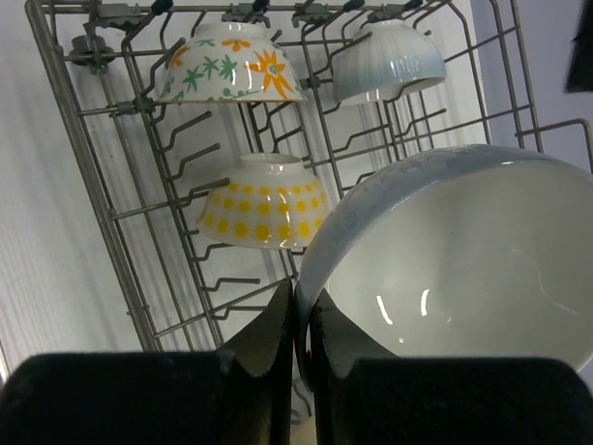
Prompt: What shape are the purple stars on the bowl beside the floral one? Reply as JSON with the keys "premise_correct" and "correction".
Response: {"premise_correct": false, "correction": "There are no purple stars; the bowl near the floral one has rows of yellow dots."}

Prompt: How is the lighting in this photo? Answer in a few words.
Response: Fairly dim, with small bright reflections

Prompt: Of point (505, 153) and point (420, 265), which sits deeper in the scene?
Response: It would be point (420, 265).

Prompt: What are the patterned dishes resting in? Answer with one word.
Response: Rack

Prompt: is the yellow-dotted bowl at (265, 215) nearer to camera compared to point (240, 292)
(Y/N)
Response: Y

